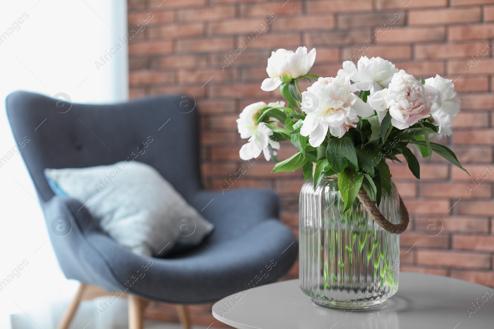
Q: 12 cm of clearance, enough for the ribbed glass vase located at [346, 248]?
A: No.
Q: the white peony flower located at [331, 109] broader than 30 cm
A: No.
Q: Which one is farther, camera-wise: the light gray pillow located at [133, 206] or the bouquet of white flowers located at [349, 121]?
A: The light gray pillow.
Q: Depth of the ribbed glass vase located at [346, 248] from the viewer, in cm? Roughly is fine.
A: 137 cm.
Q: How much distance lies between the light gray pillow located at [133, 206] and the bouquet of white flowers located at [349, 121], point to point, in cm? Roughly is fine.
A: 103 cm.
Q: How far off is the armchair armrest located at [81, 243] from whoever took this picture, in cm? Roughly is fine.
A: 187 cm.
